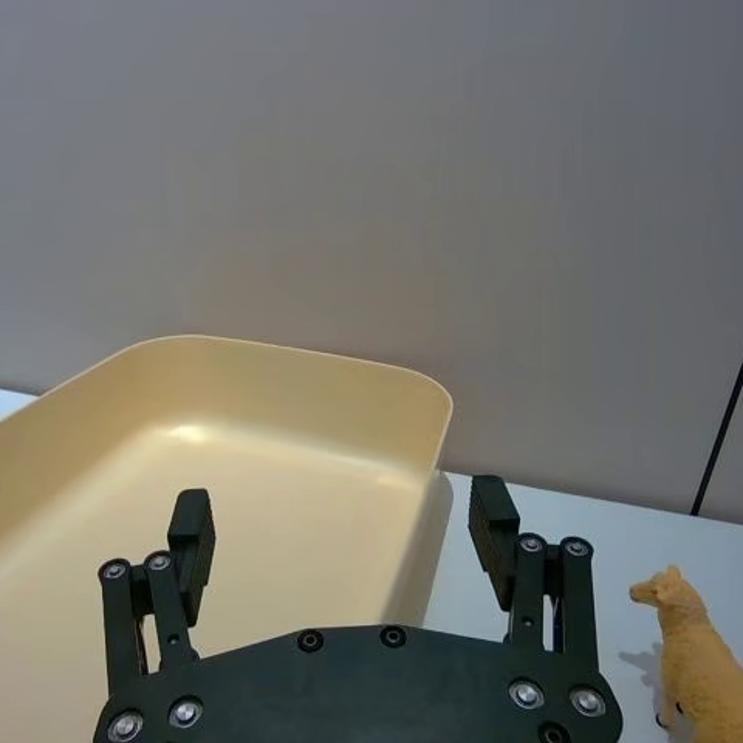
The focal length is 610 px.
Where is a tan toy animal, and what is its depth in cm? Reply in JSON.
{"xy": [700, 681], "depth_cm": 24.2}
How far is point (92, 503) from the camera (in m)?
0.41
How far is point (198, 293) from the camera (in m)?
0.46
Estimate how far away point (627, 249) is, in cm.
37.0
